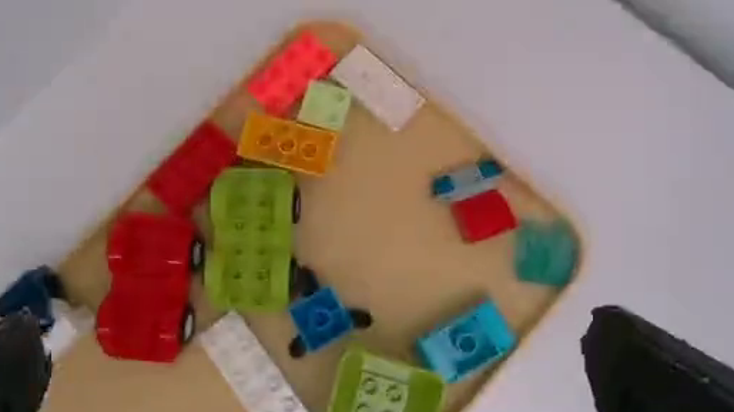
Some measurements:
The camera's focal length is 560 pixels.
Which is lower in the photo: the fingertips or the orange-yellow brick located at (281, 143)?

the fingertips

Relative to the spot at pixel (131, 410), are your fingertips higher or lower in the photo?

higher

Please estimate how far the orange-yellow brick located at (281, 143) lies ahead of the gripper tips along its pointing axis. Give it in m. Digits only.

0.283

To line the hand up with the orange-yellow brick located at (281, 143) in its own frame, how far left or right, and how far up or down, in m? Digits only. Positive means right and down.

-0.024, 0.104

